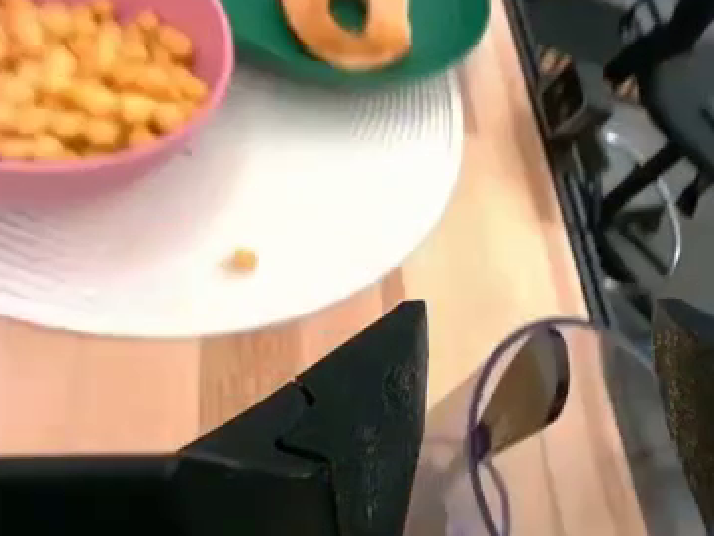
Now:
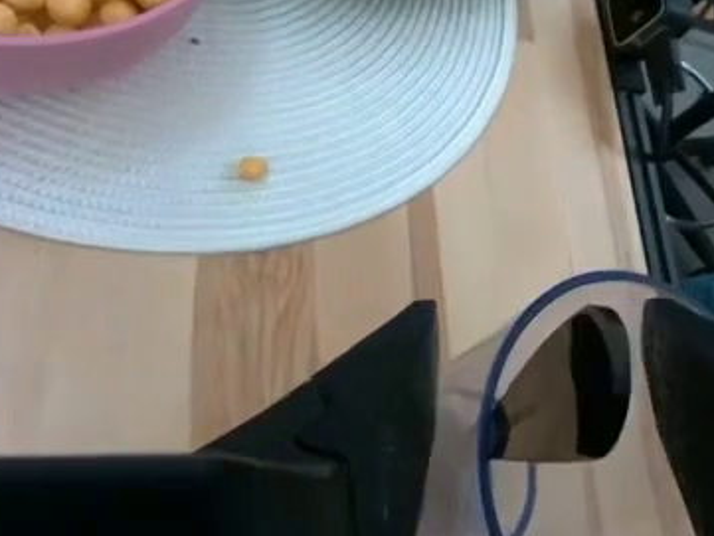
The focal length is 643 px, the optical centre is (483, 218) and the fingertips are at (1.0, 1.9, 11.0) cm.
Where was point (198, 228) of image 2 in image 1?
[199, 314]
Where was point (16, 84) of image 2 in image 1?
[54, 201]
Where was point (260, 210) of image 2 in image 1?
[251, 295]
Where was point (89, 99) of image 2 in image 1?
[105, 209]
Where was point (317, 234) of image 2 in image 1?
[302, 313]
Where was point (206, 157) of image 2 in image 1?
[204, 252]
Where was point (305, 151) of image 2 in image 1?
[288, 242]
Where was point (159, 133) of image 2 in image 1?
[162, 235]
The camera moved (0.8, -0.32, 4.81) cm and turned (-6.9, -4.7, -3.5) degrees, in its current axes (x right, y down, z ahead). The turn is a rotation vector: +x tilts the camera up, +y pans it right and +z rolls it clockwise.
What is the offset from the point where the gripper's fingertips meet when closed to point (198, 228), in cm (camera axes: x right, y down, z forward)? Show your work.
Same point in image 1: (199, 314)
Lens distortion: small
Corrected for the turn = (199, 314) rotated by (6.9, 4.7, 3.5) degrees = (259, 219)
Parallax in x = 259 - 198 = 61 px
Pixels from centre = 259 - 483 = -224 px
Depth = (focal length * move right - pixels from centre * move ahead) / parallax = (643 * 0.8 - (-224) * 4.81) / 61 = (514.4 - (-1077.44)) / 61 = 1591.84 / 61 = 26.1 cm
Right of the camera = (x - centre x) * depth / focal length = (198 - 483) * 26.1 / 643 = -11.6 cm
Down from the camera = (y - centre y) * depth / focal length = (228 - 218) * 26.1 / 643 = 0.4 cm
Offset = (right, down, depth) - fingertips = (-11.6, 0.4, 26.1) - (1.0, 1.9, 11.0) = (-12.6, -1.5, 15.1) cm
Would the fingertips close on that exact spot? no
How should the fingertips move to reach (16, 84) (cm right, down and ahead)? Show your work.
Same point in image 1: (54, 201)
Lens distortion: small
Corrected for the turn = (54, 201) rotated by (6.9, 4.7, 3.5) degrees = (126, 102)
Parallax in x = 126 - 16 = 110 px
Pixels from centre = 126 - 483 = -357 px
Depth = (focal length * move right - pixels from centre * move ahead) / parallax = (643 * 0.8 - (-357) * 4.81) / 110 = (514.4 - (-1717.17)) / 110 = 2231.57 / 110 = 20.3 cm
Right of the camera: about -14.9 cm
Down from the camera: about -4.3 cm
Offset = (right, down, depth) - fingertips = (-14.9, -4.3, 20.3) - (1.0, 1.9, 11.0) = (-15.9, -6.2, 9.3) cm
Would the fingertips close on that exact spot? no
